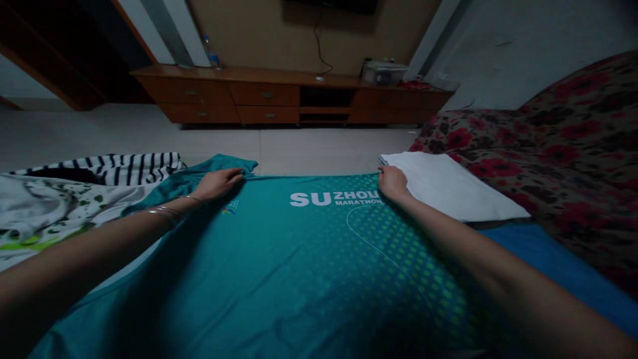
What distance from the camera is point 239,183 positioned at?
399 mm

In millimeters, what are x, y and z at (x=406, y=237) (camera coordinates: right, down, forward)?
(190, 157, 348)

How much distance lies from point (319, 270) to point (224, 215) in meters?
0.249

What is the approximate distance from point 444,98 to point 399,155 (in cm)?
167.4

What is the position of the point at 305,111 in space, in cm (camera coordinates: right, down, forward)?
(-13.7, -85.4, 137.1)

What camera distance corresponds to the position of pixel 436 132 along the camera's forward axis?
86.0 centimetres

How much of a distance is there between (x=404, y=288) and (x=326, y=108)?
1597 mm

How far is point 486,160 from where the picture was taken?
69.6 centimetres

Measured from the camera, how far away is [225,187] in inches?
13.81

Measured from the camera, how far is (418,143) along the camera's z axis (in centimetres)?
102.1

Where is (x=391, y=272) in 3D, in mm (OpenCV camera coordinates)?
(131, 216, 289)

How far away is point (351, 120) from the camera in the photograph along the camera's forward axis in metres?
1.518

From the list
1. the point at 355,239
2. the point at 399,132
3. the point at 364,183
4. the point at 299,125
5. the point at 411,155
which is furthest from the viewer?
the point at 399,132

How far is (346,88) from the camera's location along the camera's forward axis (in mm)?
1306

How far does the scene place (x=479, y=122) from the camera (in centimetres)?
77.3

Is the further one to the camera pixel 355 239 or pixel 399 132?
pixel 399 132

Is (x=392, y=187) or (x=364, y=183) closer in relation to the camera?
(x=392, y=187)

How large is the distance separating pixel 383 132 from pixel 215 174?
180.9 cm

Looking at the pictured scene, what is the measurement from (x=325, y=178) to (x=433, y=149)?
32.27 inches

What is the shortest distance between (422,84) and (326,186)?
1.957m

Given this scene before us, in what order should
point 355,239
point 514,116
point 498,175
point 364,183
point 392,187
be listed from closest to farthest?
point 355,239, point 392,187, point 364,183, point 498,175, point 514,116

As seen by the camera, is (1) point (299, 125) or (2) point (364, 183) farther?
(1) point (299, 125)

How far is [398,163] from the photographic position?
0.526 meters
